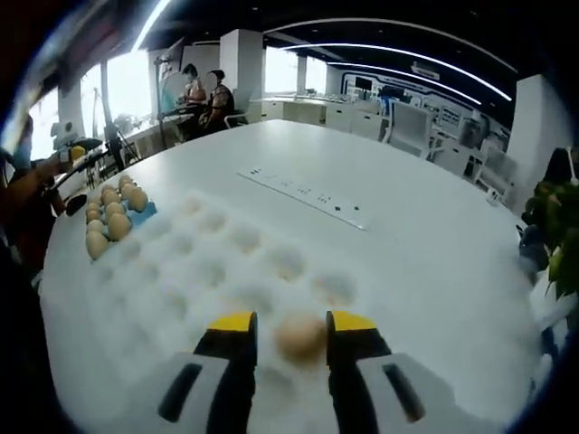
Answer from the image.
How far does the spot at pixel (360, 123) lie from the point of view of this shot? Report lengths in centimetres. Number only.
204.6

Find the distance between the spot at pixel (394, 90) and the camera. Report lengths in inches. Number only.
140.7

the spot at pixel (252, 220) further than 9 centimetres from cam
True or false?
True

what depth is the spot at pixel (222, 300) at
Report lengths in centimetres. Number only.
13.9

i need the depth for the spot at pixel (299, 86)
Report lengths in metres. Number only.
5.163

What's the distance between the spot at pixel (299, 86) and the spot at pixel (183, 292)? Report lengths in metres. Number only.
6.833

